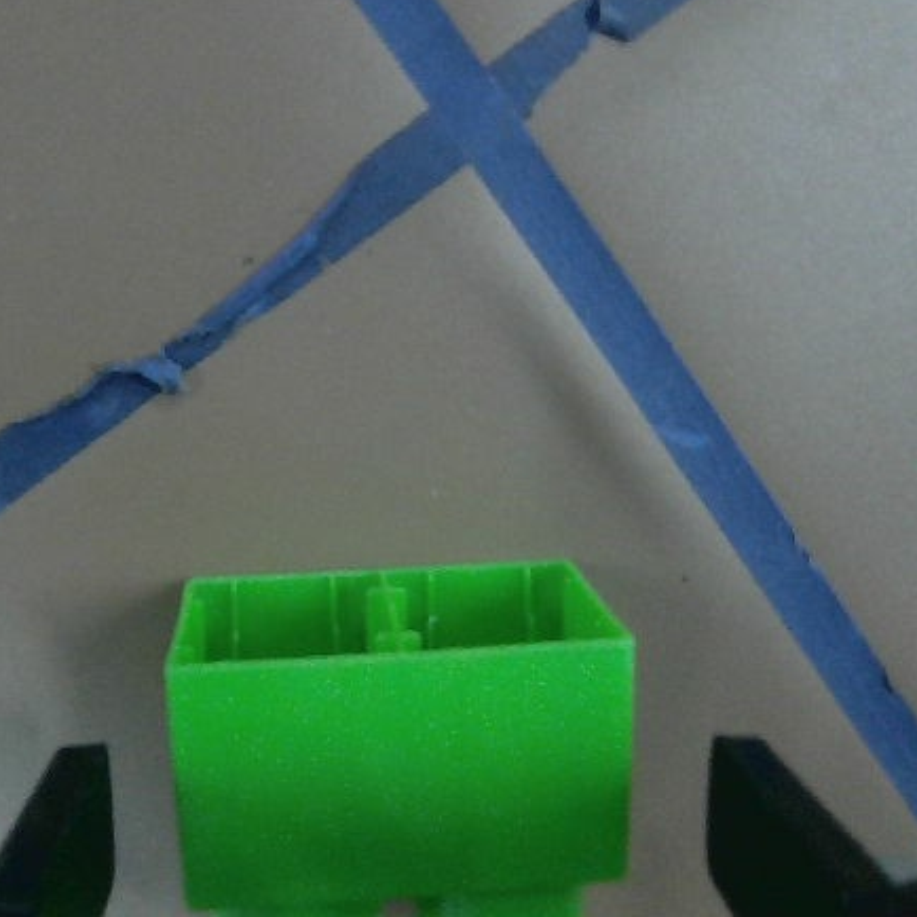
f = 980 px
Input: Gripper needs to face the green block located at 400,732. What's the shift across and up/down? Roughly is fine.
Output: 0 centimetres to the left, 2 centimetres up
